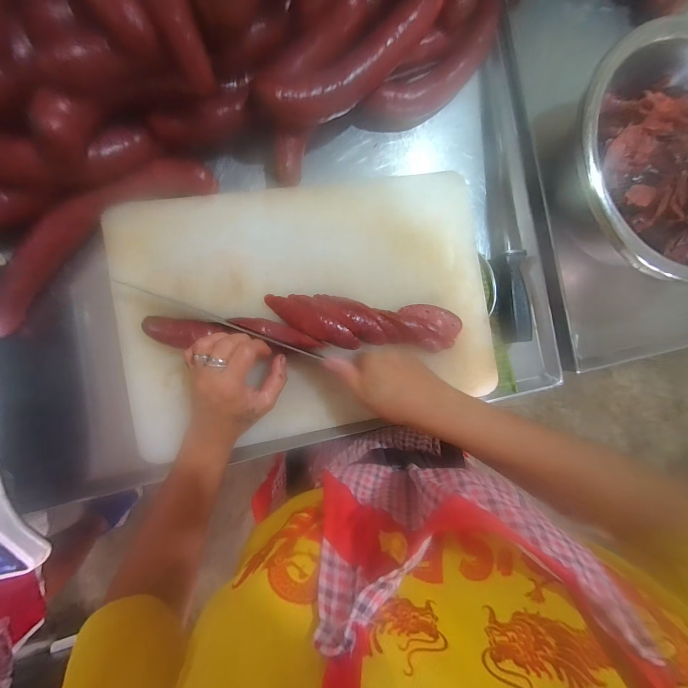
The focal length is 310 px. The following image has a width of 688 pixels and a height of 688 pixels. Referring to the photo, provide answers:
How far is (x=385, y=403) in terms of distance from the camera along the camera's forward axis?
0.980 ft

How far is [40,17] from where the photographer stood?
0.814 ft

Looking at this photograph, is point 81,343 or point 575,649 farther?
point 81,343

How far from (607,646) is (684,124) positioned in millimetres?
511

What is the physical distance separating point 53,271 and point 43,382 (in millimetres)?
136

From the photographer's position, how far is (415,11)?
1.138ft

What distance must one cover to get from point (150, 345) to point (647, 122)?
603 mm

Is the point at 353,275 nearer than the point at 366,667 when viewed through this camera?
No

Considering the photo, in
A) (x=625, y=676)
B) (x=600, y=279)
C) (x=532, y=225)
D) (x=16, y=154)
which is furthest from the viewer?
(x=600, y=279)

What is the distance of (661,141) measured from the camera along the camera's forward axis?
345 mm

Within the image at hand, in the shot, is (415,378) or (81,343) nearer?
(415,378)

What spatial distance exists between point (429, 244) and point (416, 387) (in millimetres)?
196

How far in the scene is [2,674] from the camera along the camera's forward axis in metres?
0.49

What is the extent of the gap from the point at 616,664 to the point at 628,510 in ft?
0.48

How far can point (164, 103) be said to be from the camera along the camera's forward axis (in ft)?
1.02

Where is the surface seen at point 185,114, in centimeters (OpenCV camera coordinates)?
(-16.6, -23.9, 32.4)

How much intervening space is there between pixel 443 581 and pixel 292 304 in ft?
0.90

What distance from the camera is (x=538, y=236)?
0.42m

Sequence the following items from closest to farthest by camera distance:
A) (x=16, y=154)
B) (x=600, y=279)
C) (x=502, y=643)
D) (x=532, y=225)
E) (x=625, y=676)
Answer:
(x=625, y=676) < (x=502, y=643) < (x=16, y=154) < (x=532, y=225) < (x=600, y=279)

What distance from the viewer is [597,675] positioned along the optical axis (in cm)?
13.2

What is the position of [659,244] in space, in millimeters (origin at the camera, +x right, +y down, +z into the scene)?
(382, -120, 375)

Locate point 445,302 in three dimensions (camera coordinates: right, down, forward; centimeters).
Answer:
(13.1, -5.4, 40.0)

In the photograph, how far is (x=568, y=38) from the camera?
493 mm
